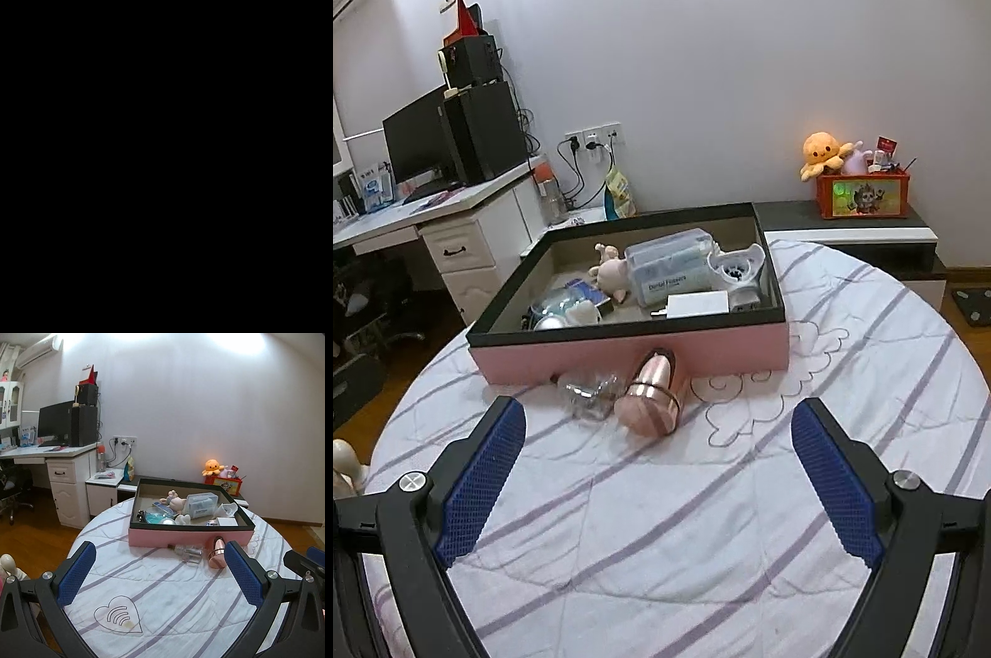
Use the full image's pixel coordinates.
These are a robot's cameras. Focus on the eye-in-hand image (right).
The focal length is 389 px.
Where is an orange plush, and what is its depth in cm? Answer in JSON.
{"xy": [827, 152], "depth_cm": 113.7}
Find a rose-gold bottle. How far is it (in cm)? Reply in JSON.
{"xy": [650, 394], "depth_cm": 25.8}
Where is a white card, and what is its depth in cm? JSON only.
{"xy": [697, 302], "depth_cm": 30.9}
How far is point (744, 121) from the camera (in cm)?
130.9
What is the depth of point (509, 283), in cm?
41.2
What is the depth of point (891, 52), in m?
1.001
